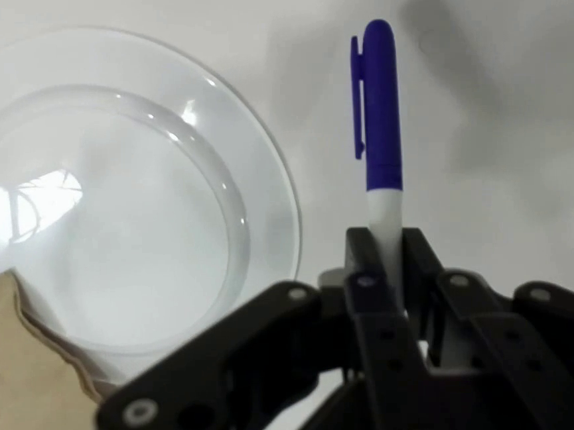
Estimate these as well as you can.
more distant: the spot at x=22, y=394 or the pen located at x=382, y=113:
the spot at x=22, y=394
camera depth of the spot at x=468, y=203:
21.4 centimetres
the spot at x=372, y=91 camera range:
16.7 centimetres
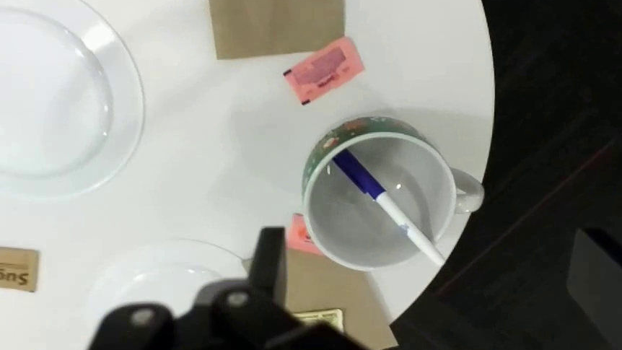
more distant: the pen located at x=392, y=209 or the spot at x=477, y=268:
the spot at x=477, y=268
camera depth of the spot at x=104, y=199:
48.2 centimetres
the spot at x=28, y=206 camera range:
47.9 centimetres
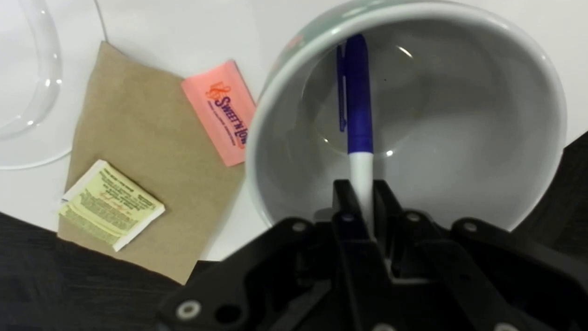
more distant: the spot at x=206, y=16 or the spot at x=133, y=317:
the spot at x=133, y=317
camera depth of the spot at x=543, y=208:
115.1 centimetres
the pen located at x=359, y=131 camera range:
16.5 centimetres
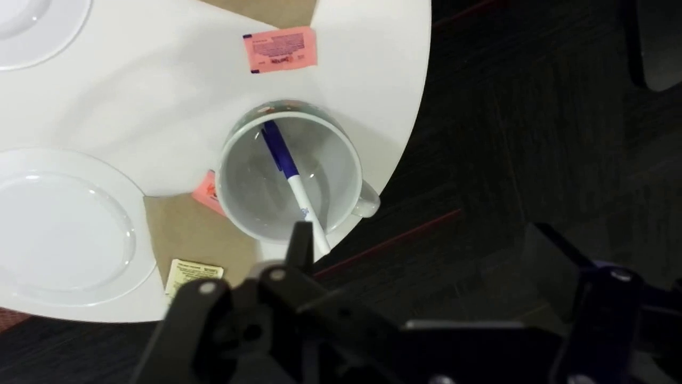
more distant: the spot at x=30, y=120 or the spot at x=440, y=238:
the spot at x=440, y=238
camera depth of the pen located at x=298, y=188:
34.3 centimetres
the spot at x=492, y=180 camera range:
130.0 centimetres
